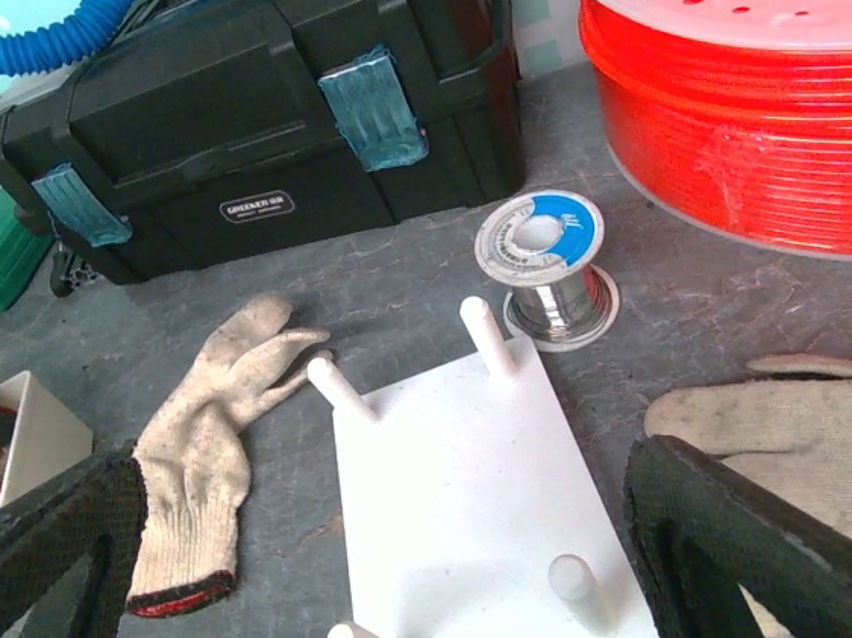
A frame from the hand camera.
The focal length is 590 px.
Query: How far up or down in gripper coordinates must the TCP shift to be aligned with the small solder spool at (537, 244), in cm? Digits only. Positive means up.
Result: -4.8
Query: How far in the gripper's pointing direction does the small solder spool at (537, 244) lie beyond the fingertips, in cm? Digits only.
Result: 20.1
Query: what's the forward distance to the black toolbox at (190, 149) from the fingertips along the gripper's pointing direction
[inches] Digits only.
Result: 12.6
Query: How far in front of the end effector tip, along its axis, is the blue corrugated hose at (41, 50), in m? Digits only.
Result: 0.352
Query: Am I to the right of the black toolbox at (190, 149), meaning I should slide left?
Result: Yes.
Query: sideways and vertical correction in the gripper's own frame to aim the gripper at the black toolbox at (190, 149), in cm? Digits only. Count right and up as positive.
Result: -12.4, -3.3
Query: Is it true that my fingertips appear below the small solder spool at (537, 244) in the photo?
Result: Yes.
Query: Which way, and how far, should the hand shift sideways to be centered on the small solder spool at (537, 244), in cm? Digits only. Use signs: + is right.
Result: +8.3
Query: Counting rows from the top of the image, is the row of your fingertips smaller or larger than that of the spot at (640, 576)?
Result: Smaller.
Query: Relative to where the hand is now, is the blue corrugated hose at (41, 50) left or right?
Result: left
